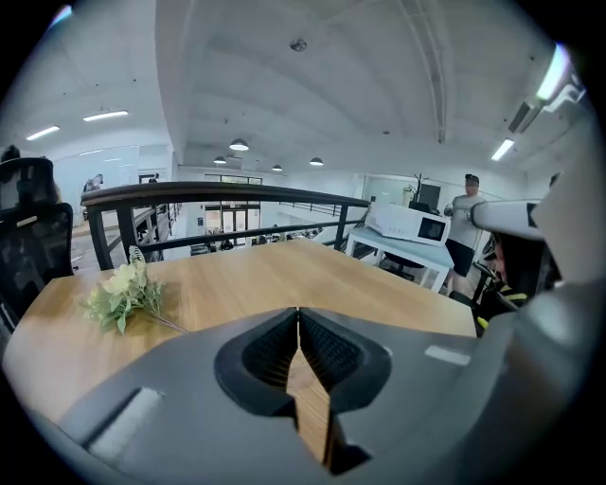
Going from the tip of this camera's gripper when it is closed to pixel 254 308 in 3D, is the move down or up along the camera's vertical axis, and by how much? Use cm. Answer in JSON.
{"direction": "down", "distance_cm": 9.3}

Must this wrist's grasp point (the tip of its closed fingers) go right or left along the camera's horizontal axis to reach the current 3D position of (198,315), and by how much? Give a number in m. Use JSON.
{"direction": "left", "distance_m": 0.217}

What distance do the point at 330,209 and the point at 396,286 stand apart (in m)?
6.717

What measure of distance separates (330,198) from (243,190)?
2.119 feet

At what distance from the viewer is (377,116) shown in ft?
10.158

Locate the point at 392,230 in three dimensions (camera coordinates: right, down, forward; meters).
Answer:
(0.697, -0.080, 0.983)

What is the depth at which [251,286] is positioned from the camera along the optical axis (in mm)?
358

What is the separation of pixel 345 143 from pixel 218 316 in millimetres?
7134

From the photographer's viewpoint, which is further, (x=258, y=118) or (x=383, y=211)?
(x=258, y=118)

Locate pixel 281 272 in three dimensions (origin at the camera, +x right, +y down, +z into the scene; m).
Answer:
(-0.062, 0.100, 0.448)

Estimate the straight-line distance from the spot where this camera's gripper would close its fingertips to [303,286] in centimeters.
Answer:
28.3

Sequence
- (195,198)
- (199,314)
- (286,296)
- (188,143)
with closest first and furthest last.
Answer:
(199,314)
(286,296)
(195,198)
(188,143)

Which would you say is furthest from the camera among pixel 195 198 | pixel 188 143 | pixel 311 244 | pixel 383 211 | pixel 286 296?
pixel 188 143

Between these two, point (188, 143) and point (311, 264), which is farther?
point (188, 143)

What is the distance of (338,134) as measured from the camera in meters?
4.826

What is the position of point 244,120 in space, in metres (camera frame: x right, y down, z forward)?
(-1.882, -4.023, 3.752)

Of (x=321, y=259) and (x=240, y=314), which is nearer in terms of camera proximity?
(x=240, y=314)

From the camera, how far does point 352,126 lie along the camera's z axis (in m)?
4.038

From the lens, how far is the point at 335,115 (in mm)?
3506

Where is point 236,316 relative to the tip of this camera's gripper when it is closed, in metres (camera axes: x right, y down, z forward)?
(-0.140, 0.101, 0.146)

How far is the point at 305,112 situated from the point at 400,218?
4581 mm

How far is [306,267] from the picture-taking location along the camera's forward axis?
1.615ft

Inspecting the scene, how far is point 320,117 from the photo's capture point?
3.763 m

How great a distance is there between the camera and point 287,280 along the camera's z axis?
1.323ft

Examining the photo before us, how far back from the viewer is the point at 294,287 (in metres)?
0.377

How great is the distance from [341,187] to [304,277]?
675.8 centimetres

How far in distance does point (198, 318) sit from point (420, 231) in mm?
1401
